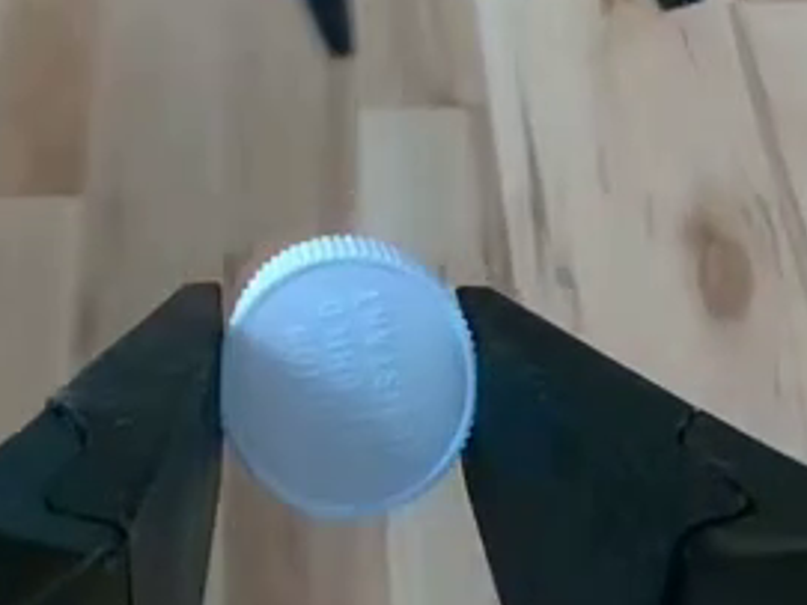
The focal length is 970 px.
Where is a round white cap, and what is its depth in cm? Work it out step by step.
Position in the image: (349, 368)
Opposite edges: (348, 236), (348, 517)
Span in pixels = 517 - 236 = 281 px
True span: about 2.8 cm
Distance = focal length * true span / span in pixels = 970 * 2.8 / 281 = 9.7 cm
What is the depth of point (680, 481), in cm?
6.4
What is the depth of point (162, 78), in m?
0.317
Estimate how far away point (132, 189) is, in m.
0.299
